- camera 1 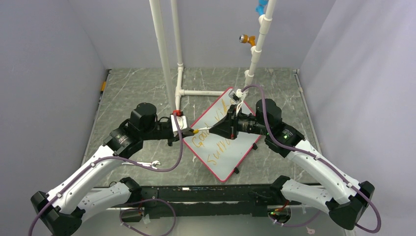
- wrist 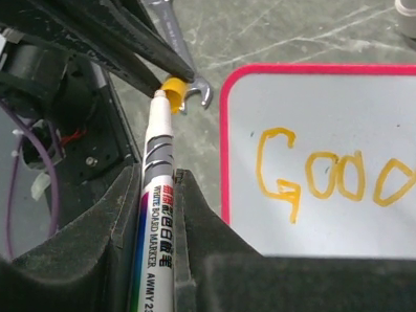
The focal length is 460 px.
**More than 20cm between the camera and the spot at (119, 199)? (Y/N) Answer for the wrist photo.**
N.

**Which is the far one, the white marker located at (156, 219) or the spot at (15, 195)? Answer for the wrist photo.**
The spot at (15, 195).

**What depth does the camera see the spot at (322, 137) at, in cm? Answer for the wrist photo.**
28.0cm.

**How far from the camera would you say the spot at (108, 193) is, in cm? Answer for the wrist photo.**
11.3cm.

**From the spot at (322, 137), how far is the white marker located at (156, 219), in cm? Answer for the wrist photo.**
18.7cm.

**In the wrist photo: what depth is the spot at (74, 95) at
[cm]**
52.6cm.

